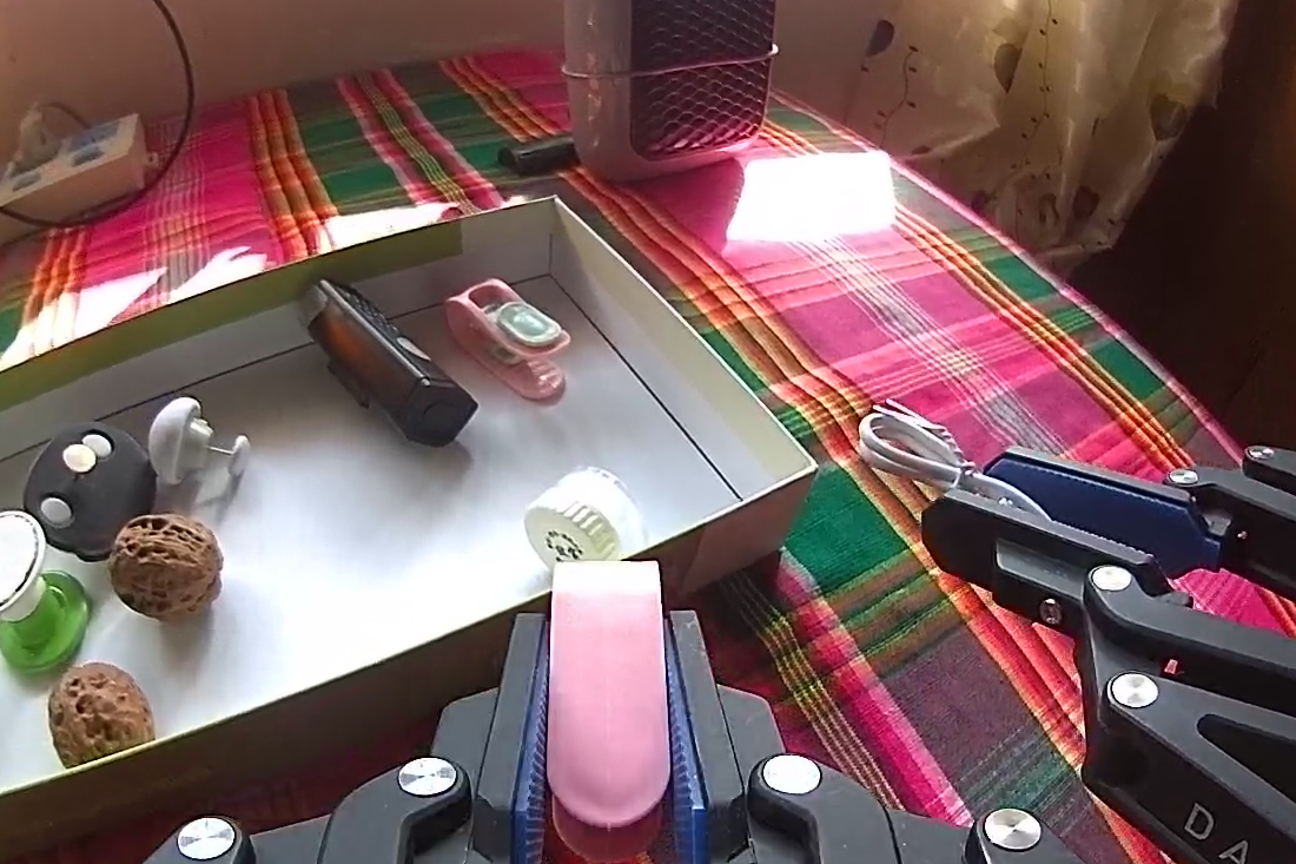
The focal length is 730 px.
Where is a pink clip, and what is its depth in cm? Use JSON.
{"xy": [514, 337], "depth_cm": 22.1}
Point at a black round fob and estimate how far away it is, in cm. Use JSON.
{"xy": [87, 481], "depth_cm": 17.3}
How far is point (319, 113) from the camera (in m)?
0.40
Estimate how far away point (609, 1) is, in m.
0.27
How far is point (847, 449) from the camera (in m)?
0.23
